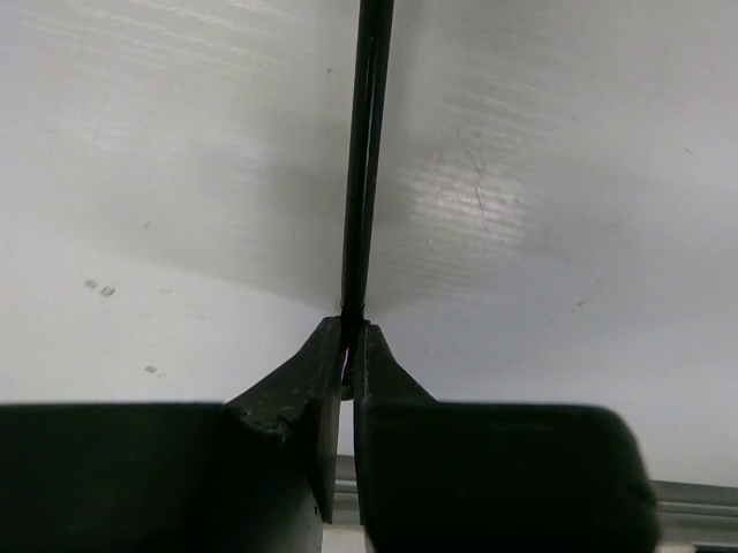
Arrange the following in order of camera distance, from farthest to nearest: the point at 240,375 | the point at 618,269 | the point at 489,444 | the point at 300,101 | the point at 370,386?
the point at 240,375 > the point at 618,269 > the point at 300,101 > the point at 370,386 > the point at 489,444

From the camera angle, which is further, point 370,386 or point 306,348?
point 306,348

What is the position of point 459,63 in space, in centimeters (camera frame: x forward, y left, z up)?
(11.1, -2.2, 5.3)

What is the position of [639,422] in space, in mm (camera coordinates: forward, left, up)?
(210, -127, -66)

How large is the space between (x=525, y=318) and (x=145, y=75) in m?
0.140

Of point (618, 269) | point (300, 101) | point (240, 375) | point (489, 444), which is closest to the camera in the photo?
point (489, 444)

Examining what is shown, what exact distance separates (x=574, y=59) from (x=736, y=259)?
9.8cm

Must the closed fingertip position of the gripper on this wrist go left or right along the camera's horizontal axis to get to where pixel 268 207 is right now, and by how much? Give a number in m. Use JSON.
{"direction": "left", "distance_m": 0.023}

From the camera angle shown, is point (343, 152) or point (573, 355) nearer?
point (343, 152)

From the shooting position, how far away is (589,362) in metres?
0.182

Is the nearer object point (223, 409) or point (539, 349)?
point (223, 409)

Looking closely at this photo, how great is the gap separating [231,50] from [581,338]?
15.3cm

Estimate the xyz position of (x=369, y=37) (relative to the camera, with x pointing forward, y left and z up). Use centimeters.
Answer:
(10.4, 0.0, 5.6)

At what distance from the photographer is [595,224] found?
141mm

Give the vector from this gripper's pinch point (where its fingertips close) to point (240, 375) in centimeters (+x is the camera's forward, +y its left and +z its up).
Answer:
(2.5, 4.4, -2.0)

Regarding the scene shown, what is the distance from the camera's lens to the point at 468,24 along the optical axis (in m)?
0.105

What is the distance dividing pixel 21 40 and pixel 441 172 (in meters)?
0.106

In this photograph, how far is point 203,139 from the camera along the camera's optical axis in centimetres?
11.8

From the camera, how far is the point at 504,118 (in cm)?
11.9

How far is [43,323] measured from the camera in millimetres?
154

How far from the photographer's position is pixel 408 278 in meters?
0.150

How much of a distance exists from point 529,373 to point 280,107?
139 mm

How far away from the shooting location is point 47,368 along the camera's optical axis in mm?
167

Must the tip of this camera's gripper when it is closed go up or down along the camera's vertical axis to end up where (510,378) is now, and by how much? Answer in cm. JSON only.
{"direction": "down", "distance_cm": 2.3}

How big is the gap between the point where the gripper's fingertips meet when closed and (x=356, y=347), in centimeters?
2.8

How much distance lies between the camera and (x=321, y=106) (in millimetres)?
115

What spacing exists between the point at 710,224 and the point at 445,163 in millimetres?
91
